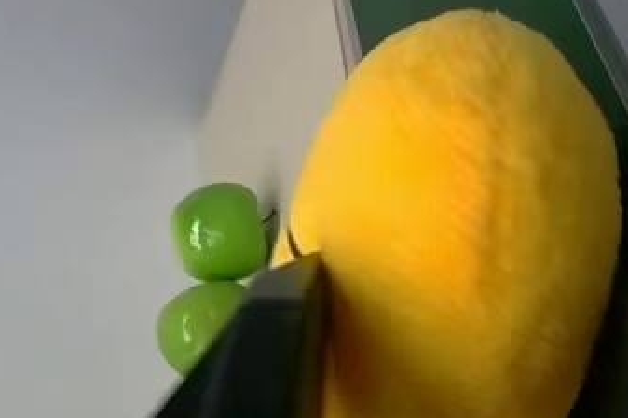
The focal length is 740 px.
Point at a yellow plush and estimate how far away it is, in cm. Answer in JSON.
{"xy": [455, 202], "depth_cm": 8.2}
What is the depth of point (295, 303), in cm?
8.0
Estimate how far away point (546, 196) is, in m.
0.08
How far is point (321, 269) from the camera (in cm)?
9.7
